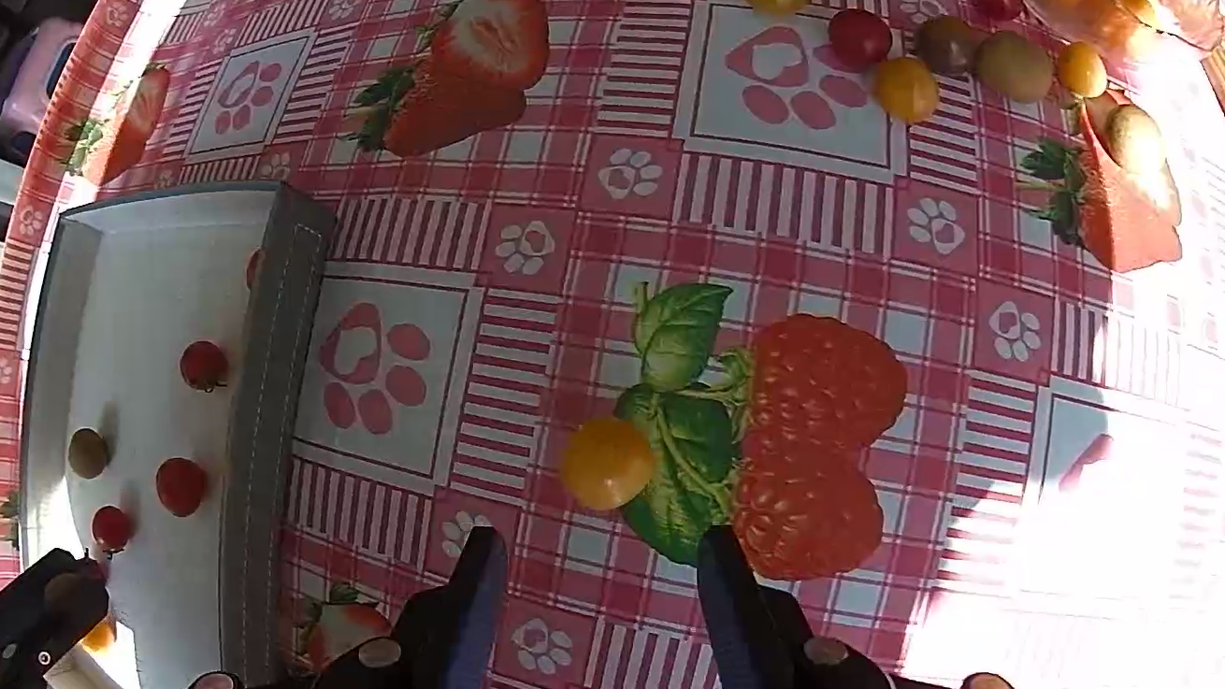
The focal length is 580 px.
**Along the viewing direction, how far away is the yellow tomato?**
15 centimetres

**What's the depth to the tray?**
22 centimetres

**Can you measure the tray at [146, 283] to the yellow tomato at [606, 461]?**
25 centimetres

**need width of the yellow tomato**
3 centimetres

